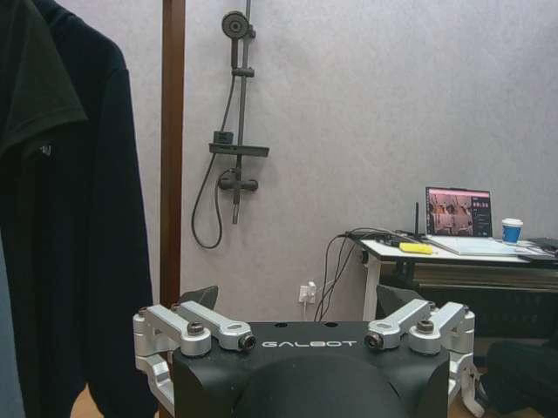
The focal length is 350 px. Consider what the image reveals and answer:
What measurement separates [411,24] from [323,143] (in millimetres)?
697

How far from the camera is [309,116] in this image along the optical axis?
5.377 feet

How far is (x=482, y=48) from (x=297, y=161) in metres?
1.058

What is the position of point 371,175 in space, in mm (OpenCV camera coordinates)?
(448, -189, 1698)

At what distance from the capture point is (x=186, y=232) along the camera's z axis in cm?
165.8

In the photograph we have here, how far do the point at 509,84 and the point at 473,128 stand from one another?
0.896ft

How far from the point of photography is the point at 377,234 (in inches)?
59.11

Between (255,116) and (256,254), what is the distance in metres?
0.670

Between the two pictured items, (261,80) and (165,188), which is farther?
(261,80)

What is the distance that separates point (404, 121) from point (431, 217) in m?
0.496

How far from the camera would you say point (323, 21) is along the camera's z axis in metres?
1.587

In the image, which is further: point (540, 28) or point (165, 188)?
point (540, 28)

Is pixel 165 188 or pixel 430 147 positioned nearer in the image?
pixel 165 188

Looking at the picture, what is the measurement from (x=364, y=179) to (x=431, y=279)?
1.953 ft

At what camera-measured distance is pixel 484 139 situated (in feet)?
5.627

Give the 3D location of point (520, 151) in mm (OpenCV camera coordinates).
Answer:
(1218, -316, 1736)

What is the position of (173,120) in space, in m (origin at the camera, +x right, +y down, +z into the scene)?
(-0.239, -0.208, 0.761)

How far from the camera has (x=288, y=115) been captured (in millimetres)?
1631

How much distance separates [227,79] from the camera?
158.9cm

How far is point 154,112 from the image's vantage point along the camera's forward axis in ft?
5.181

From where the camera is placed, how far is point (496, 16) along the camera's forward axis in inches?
64.60
